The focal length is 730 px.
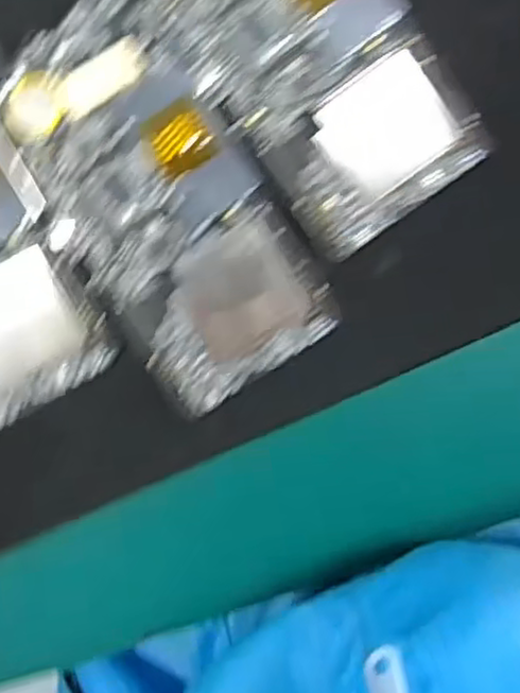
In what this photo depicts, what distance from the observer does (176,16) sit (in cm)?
25.4

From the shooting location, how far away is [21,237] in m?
0.264

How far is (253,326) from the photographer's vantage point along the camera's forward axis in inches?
11.10

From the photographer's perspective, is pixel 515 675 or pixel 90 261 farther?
pixel 90 261

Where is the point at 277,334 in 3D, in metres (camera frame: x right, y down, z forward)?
(0.006, -0.006, 0.283)

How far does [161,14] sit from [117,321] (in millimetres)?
116

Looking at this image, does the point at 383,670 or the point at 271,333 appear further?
the point at 271,333

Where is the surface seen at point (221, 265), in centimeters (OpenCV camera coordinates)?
(-1.5, -3.2, 27.7)

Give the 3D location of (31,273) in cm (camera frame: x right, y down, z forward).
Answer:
(-8.7, -2.8, 26.8)

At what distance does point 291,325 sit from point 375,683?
118mm

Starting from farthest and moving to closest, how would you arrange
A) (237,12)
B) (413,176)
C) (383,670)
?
(413,176)
(237,12)
(383,670)

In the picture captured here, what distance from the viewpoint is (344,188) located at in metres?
0.277

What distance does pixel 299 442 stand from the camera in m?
0.304

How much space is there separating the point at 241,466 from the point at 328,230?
0.099 m

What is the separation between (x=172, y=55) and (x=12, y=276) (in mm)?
102

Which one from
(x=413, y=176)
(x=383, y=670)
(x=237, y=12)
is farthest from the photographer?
(x=413, y=176)

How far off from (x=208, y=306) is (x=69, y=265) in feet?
0.180

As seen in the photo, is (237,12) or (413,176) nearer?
(237,12)

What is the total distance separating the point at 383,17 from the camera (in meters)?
0.261

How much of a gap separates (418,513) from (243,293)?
0.113 metres

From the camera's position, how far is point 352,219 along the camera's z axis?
28.0cm

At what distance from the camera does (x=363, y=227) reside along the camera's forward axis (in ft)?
0.921

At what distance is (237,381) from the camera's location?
286mm
